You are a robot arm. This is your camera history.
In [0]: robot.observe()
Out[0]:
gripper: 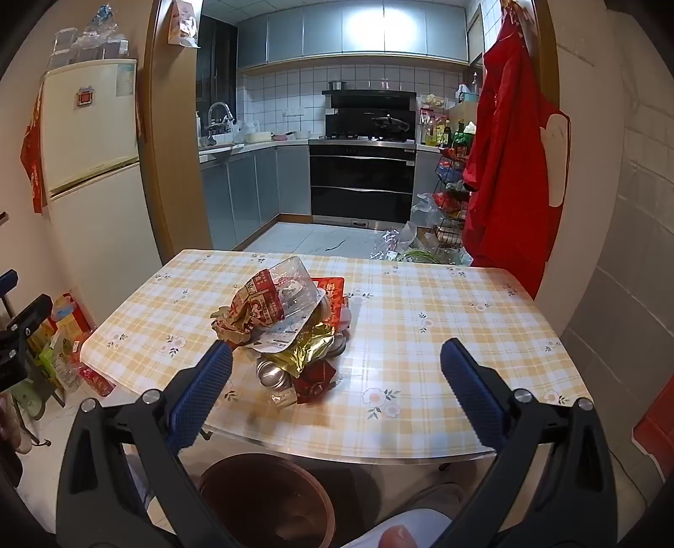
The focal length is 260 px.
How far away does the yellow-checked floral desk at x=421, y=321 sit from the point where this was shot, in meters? 0.56 m
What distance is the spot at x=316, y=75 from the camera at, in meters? 2.15 m
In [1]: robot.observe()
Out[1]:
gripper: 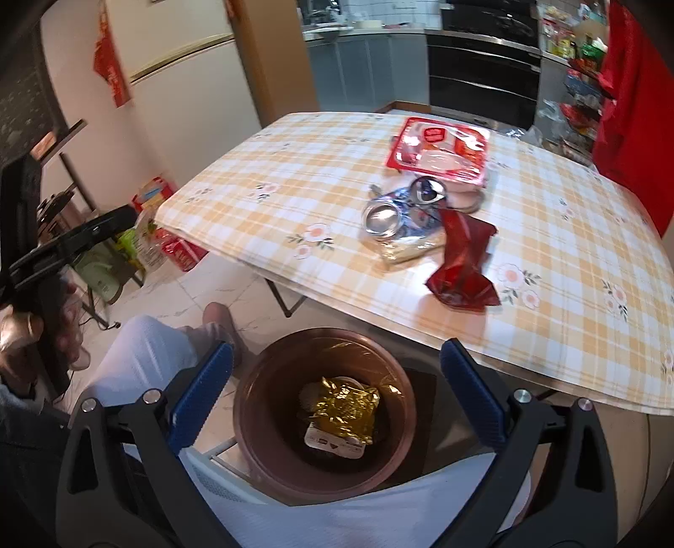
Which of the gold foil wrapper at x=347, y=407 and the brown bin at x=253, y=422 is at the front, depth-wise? the brown bin
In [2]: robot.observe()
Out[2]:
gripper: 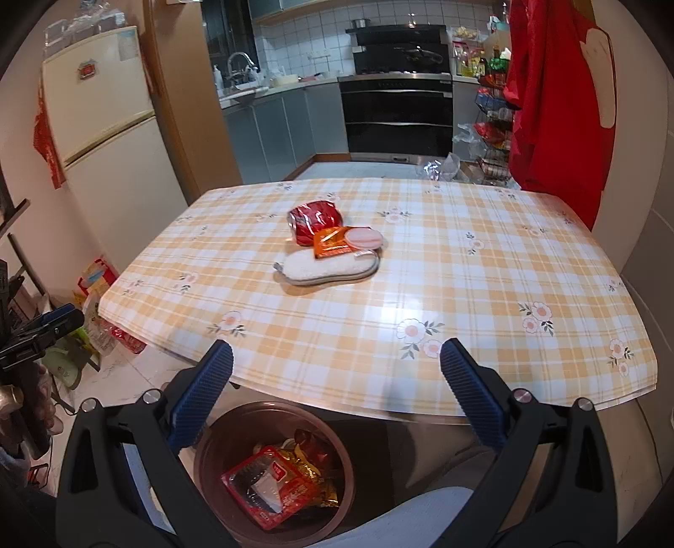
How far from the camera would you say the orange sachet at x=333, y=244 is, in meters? 0.44 m
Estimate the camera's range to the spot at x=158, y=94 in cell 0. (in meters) 0.74 m
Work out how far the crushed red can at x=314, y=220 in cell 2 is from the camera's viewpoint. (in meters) 0.48 m
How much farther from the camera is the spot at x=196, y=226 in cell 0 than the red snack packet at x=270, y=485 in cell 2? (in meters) 0.90 m
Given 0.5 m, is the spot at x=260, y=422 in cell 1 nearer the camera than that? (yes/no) yes
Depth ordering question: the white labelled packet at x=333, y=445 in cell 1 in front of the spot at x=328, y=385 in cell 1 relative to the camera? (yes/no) yes
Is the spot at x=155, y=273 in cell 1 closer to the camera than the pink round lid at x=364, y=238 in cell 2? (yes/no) no
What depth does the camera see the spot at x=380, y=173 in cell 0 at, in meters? 2.04 m
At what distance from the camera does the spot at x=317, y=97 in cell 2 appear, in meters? 1.84 m
